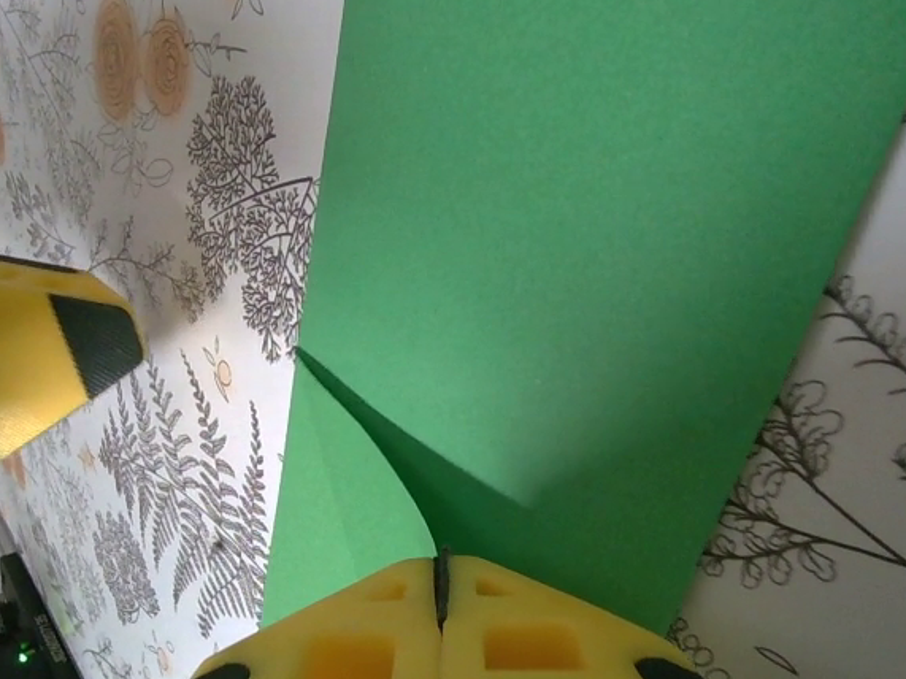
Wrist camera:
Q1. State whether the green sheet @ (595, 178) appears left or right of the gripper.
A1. Right

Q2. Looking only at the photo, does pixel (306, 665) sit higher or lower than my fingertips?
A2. Lower

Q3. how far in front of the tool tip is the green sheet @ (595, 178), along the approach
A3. 20mm

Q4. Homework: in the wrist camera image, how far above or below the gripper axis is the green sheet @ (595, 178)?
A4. 57mm up

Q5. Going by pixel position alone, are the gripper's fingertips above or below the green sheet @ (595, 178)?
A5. Below

